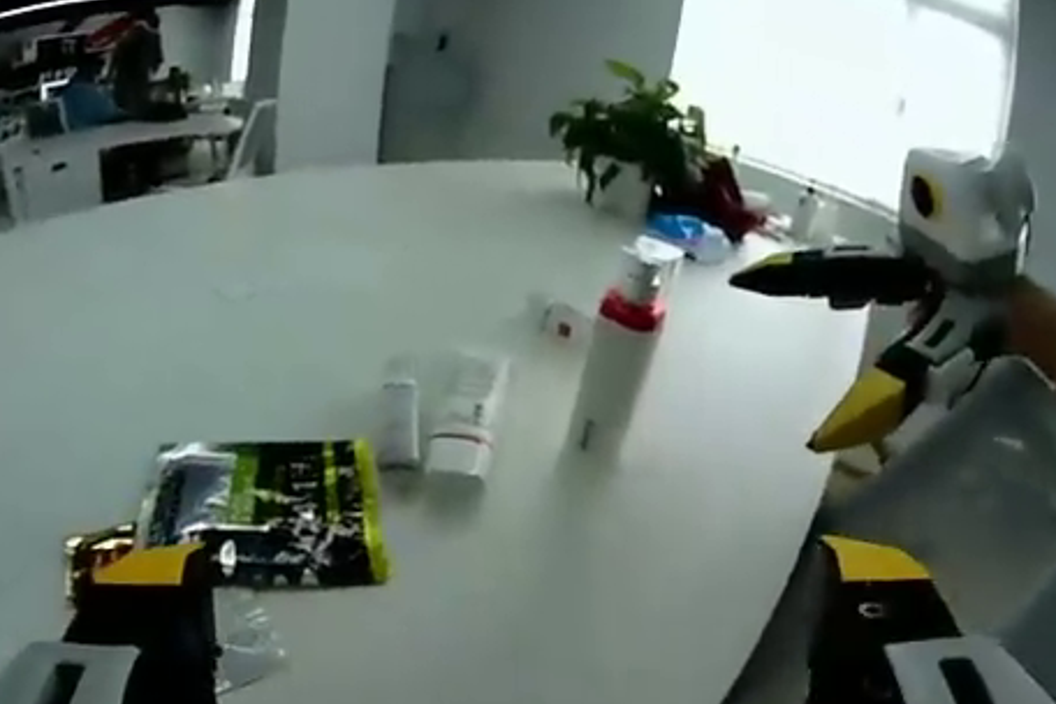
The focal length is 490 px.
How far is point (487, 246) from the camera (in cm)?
75.0
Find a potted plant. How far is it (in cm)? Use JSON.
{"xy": [633, 147], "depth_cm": 98.4}
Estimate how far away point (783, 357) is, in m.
0.564
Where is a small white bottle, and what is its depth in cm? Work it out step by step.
Position in the image: (633, 309)
Endpoints: (592, 344), (649, 363)
Size in the image = √((649 − 592)² + (363 − 344)²) = 60 px
Actual size ≈ 3.9 cm
Distance = focal length × actual size ÷ size in the image = 490 × 3.9 ÷ 60 = 31.9 cm
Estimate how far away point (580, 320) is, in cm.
50.1
